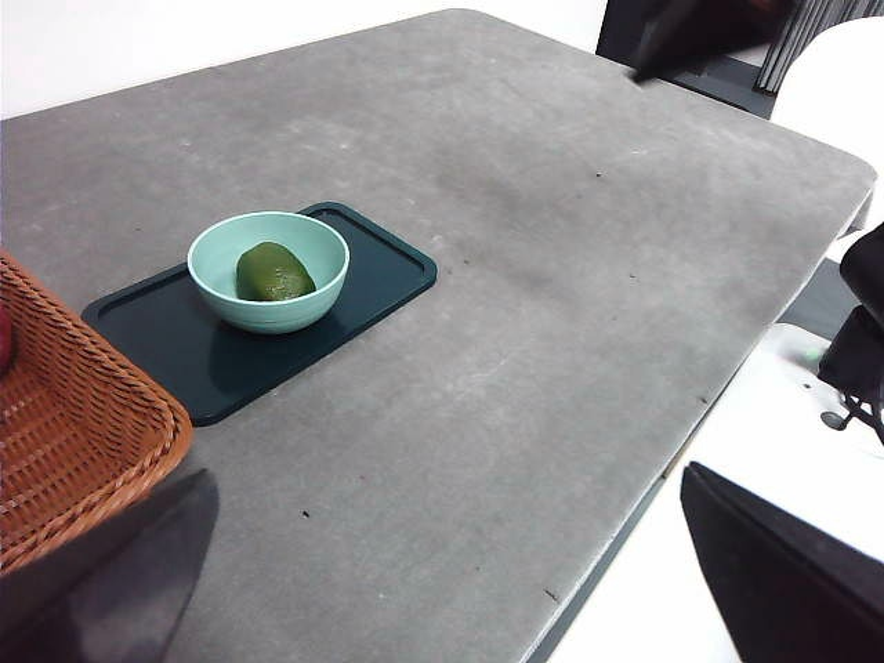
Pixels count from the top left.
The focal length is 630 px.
- How should I move, left or right, to get my gripper in line with the wicker basket located at <69, 428>?
= left
- How should I move, left or right, to get my gripper in line with the olive-green avocado located at <274, 272>?
= left
- Determine the axial distance between the fingertips and the olive-green avocado located at <274, 272>. [inches] Number only.
= 14.8
